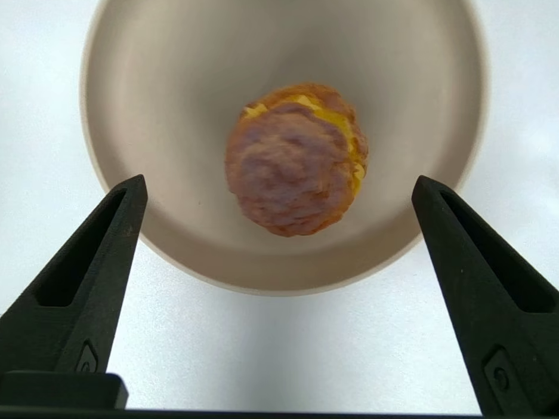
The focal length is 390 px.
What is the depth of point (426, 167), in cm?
23.1
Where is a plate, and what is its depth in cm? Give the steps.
Position in the image: (146, 79)
Opposite edges: (87, 142), (475, 142)
Size in pixels = 475 - 87 = 388 px
True size ~ 21.6 cm
Depth = focal length * true size / size in pixels = 390 * 21.6 / 388 = 21.7 cm
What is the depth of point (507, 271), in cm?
9.3
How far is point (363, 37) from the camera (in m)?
0.24
